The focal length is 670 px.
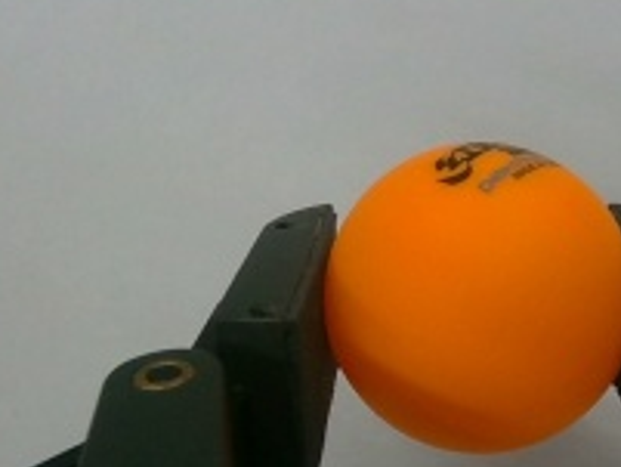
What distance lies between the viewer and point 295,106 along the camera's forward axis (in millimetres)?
193

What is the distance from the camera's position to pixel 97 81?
0.730 ft

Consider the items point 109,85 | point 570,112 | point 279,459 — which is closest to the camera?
point 279,459

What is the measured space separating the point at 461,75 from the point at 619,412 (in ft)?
0.32

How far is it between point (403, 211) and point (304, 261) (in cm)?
1.5

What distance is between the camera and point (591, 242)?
0.263 feet

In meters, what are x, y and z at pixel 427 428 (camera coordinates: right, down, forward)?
(0.015, 0.025, 0.083)

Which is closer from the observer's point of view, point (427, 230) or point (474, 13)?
point (427, 230)

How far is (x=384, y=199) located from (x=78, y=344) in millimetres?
111

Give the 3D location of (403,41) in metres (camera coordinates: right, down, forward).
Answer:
(0.027, -0.055, 0.193)

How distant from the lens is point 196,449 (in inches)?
2.47

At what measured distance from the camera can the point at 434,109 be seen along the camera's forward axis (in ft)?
0.58

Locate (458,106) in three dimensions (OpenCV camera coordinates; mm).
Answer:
(39, -33, 175)

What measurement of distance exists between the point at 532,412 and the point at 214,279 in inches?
4.13

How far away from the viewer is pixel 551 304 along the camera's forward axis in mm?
77

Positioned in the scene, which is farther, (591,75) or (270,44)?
(270,44)

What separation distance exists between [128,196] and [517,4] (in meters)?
0.12

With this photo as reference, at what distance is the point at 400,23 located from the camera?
0.20 m

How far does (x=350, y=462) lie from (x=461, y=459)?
23mm

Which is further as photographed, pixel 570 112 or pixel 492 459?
pixel 570 112

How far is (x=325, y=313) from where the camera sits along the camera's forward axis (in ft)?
0.30

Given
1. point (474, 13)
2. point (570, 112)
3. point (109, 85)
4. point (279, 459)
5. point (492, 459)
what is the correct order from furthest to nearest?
point (109, 85), point (474, 13), point (570, 112), point (492, 459), point (279, 459)

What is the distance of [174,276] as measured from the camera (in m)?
0.17
